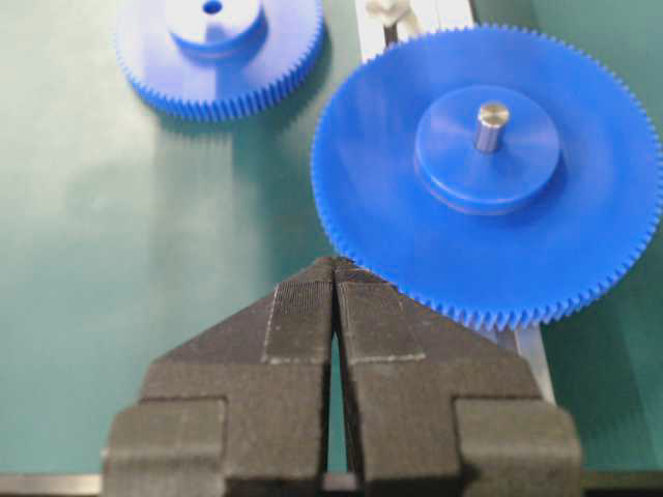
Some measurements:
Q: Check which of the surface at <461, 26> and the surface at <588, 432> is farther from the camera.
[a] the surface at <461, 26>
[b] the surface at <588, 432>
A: [a] the surface at <461, 26>
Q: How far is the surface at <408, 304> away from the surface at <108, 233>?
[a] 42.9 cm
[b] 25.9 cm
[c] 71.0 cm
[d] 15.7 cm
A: [b] 25.9 cm
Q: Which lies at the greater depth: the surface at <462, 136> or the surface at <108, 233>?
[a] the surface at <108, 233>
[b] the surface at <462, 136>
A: [a] the surface at <108, 233>
